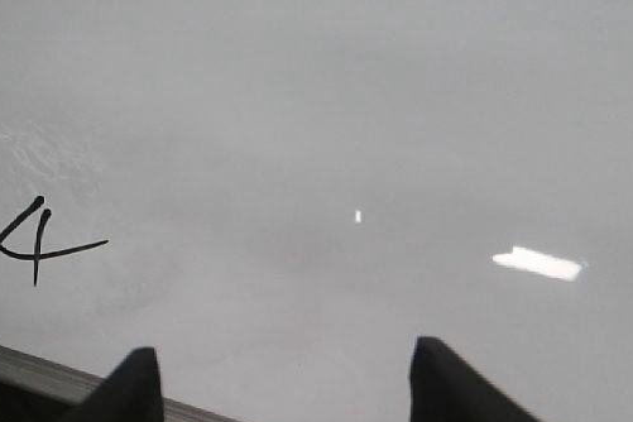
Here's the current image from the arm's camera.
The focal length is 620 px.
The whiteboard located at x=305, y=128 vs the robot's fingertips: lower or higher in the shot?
higher

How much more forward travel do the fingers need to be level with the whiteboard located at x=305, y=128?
21.8 centimeters

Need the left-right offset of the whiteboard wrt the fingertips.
right 1.1 centimeters

